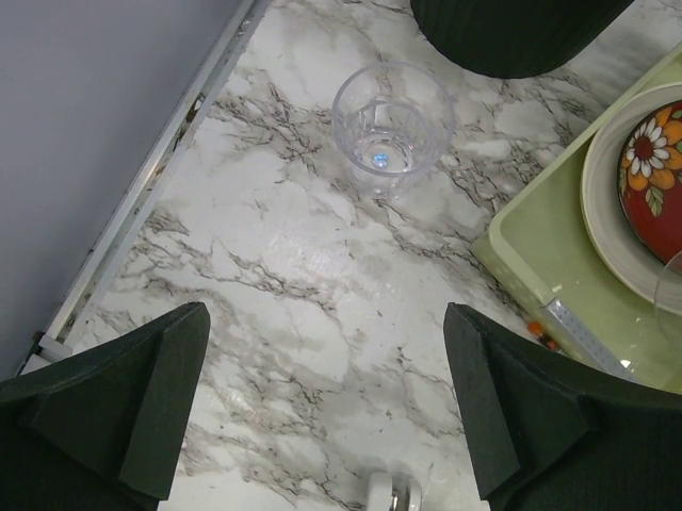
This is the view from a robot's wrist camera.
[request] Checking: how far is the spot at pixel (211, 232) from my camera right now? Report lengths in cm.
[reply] 36 cm
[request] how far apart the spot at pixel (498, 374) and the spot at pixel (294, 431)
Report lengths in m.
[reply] 0.28 m
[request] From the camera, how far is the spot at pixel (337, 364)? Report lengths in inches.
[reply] 14 in
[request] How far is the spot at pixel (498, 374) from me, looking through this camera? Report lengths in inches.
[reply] 4 in
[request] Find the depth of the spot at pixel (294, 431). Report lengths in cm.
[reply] 34 cm
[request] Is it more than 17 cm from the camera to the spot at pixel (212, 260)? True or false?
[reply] True
